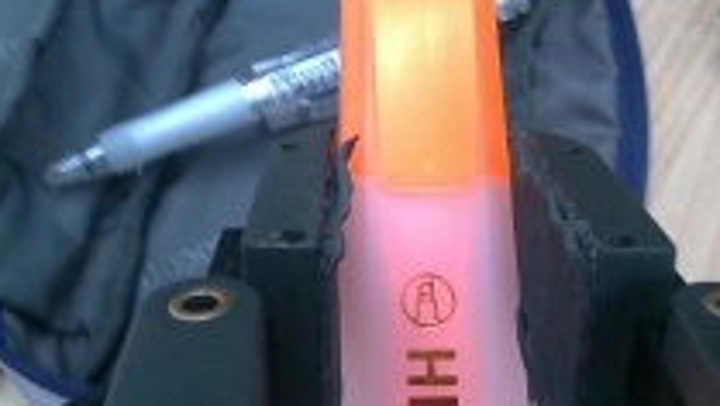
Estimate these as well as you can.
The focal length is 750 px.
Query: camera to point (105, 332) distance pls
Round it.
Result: 18 centimeters.
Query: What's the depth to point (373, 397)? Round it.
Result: 9 centimeters.
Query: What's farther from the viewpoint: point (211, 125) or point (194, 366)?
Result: Point (211, 125).
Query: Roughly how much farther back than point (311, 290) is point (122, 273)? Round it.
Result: 11 centimeters.
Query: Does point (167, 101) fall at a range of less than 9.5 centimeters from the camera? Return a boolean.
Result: False
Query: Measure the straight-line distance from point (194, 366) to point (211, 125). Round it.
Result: 14 centimeters.
